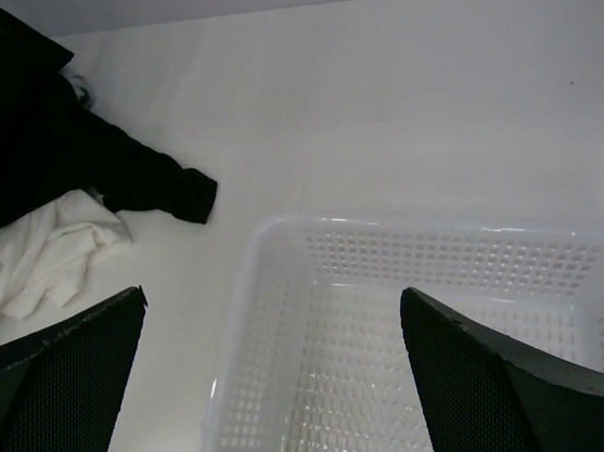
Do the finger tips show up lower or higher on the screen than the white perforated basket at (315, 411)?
higher
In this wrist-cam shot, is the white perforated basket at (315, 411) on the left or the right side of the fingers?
right
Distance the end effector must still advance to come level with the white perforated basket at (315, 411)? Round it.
about 6 cm
